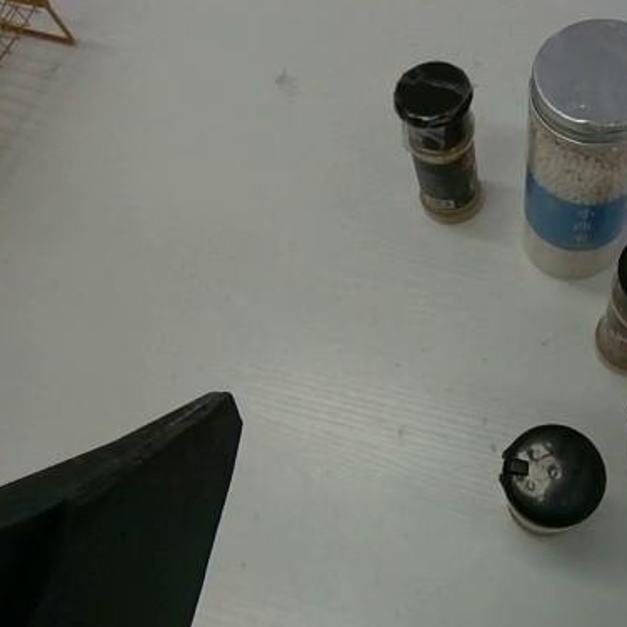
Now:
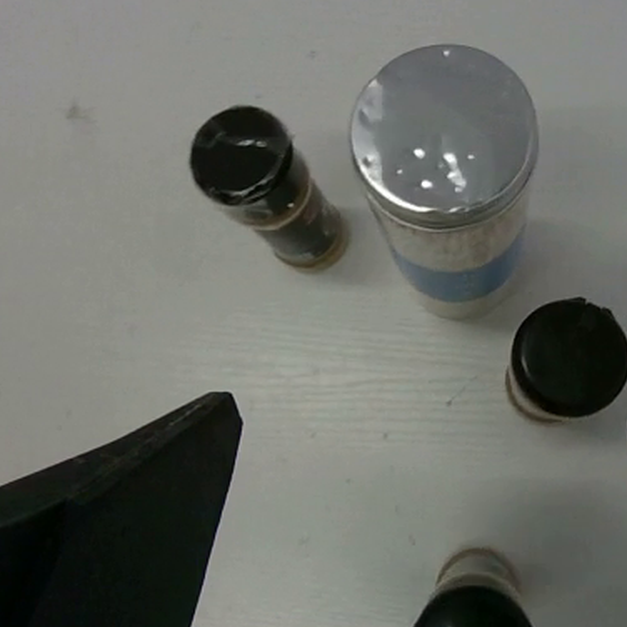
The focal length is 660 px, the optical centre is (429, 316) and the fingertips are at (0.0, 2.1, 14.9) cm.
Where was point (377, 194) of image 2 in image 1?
[545, 107]
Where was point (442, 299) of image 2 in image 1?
[558, 245]
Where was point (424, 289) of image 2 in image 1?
[544, 233]
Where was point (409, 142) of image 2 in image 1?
[575, 77]
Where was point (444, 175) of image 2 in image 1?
[597, 102]
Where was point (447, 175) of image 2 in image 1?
[599, 102]
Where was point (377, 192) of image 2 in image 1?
[545, 105]
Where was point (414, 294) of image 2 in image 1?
[531, 247]
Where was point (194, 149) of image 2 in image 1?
[399, 84]
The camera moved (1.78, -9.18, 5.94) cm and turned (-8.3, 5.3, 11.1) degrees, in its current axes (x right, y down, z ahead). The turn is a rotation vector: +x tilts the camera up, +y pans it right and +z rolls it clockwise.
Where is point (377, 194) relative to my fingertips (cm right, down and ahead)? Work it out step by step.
Same point in image 1: (545, 107)
Lens distortion: small
Corrected for the turn = (545, 107) rotated by (8.3, -5.3, -11.1) degrees = (434, -15)
Parallax in y = -15 - 194 = -209 px
Pixels from centre = -15 - 316 = -331 px
Depth = (focal length * move down - pixels from centre * move ahead) / parallax = (660 * (-9.18) - (-331) * 5.94) / (-209) = (-6058.8 - (-1966.14)) / (-209) = -4092.66 / (-209) = 19.6 cm
Right of the camera = (x - centre x) * depth / focal length = (377 - 429) * 19.6 / 660 = -1.5 cm
Down from the camera = (y - centre y) * depth / focal length = (194 - 316) * 19.6 / 660 = -3.6 cm
Offset = (right, down, depth) - fingertips = (-1.5, -3.6, 19.6) - (0.0, 2.1, 14.9) = (-1.5, -5.7, 4.7) cm
Would closing now pinch that exact spot? no
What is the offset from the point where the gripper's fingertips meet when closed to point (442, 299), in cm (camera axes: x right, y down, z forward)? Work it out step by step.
Same point in image 1: (558, 245)
Lens distortion: small
Corrected for the turn = (558, 245) rotated by (8.3, -5.3, -11.1) degrees = (473, 130)
Parallax in y = 130 - 299 = -169 px
Pixels from centre = 130 - 316 = -186 px
Depth = (focal length * move down - pixels from centre * move ahead) / parallax = (660 * (-9.18) - (-186) * 5.94) / (-169) = (-6058.8 - (-1104.84)) / (-169) = -4953.96 / (-169) = 29.3 cm
Right of the camera = (x - centre x) * depth / focal length = (442 - 429) * 29.3 / 660 = 0.6 cm
Down from the camera = (y - centre y) * depth / focal length = (299 - 316) * 29.3 / 660 = -0.8 cm
Offset = (right, down, depth) - fingertips = (0.6, -0.8, 29.3) - (0.0, 2.1, 14.9) = (0.6, -2.9, 14.4) cm
Would closing now pinch that exact spot? no
